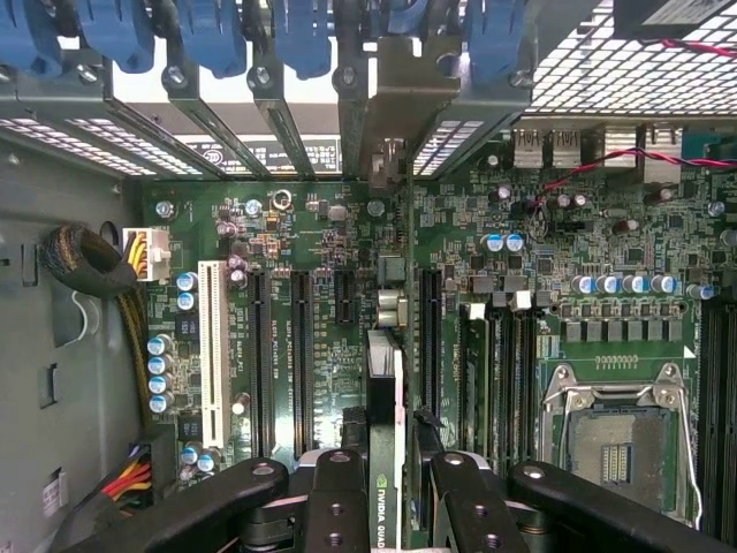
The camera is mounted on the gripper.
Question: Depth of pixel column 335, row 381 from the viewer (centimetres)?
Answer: 22.1cm

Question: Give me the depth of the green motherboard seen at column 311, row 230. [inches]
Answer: 8.6in

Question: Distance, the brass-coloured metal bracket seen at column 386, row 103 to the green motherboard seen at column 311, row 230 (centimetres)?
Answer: 11.2cm

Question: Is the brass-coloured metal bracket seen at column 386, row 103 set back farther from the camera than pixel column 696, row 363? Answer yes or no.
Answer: No

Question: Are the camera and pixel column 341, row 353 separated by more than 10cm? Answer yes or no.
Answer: Yes

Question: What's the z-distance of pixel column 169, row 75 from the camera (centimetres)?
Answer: 10.6cm

